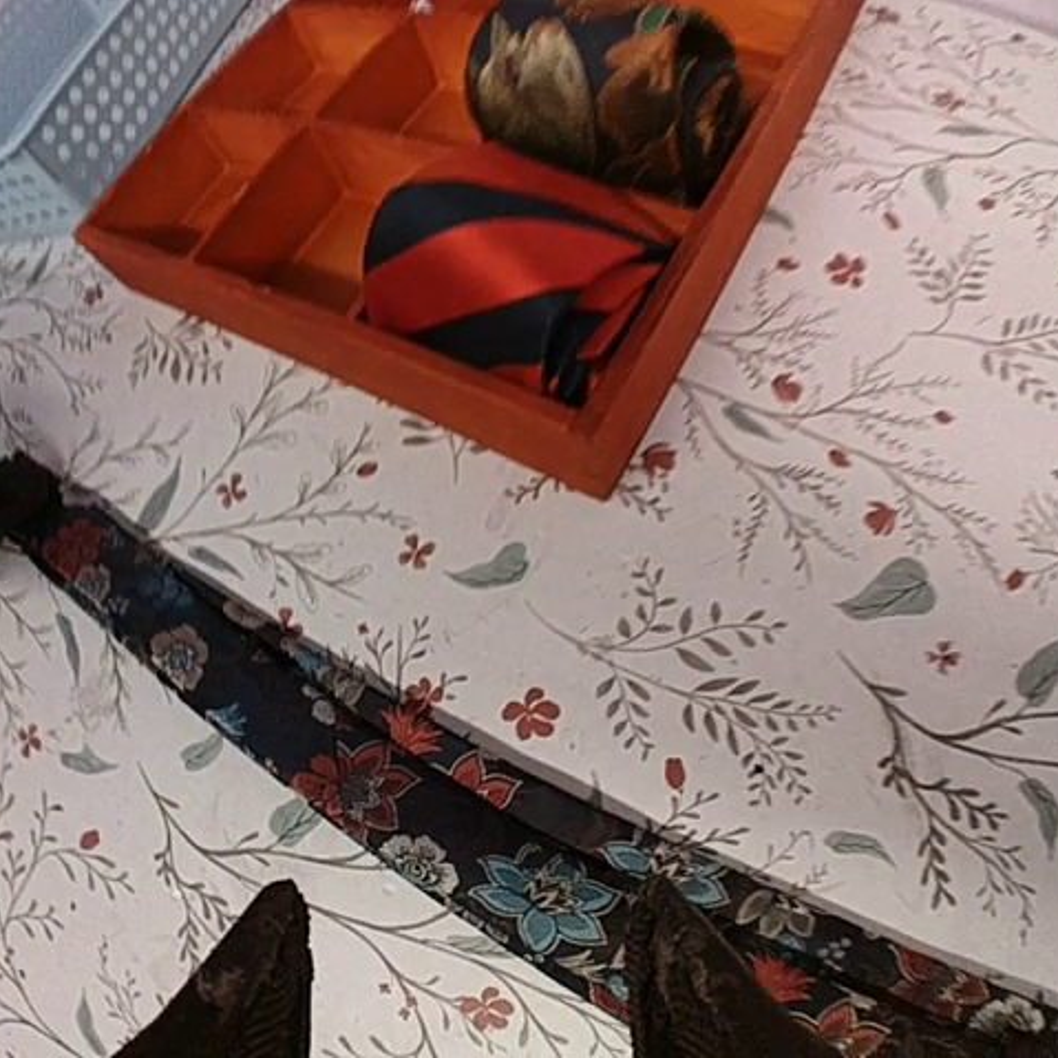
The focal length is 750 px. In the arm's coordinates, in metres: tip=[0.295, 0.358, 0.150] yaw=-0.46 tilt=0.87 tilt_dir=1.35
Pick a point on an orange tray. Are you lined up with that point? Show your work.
Orange tray: pixel (235, 224)
Going straight down, the gripper lands at: (580, 859)
Gap right in the image ≈ -0.113 m
Gap up in the image ≈ 0.233 m
Image right, in the arm's axes = (cos(yaw), sin(yaw)) = (cos(-0.46), sin(-0.46)) = (0.896, -0.444)
Image up, in the arm's axes = (-sin(yaw), cos(yaw)) = (0.444, 0.896)
Move = gap right × image right + gap up × image up = -0.113 × (0.896, -0.444) + 0.233 × (0.444, 0.896) = (0.002, 0.259) m
Target = tip + move = (0.295, 0.358) + (0.002, 0.259) = (0.297, 0.617) m
Distance to move = √(0.002² + 0.259²) = 0.259 m
Lined up (within 0.02 m)? 0.259 ≥ 0.02, so no
